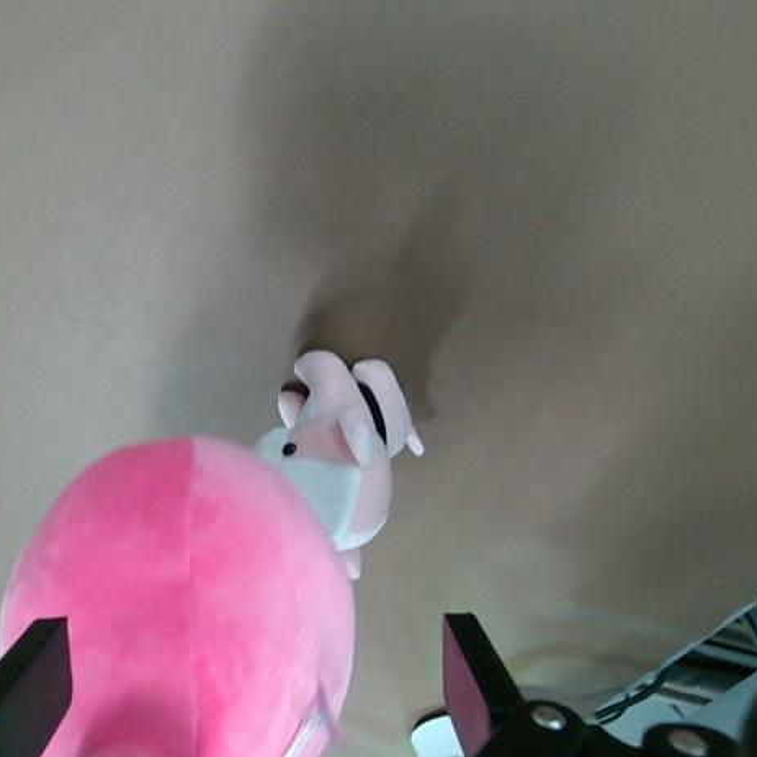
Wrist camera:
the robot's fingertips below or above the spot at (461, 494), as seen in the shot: below
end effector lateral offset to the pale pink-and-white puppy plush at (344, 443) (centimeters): 5 to the right
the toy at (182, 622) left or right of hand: left
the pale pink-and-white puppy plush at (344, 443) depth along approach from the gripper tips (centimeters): 30
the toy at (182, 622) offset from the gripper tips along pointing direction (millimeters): 14
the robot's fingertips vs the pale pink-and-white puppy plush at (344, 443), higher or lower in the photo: lower
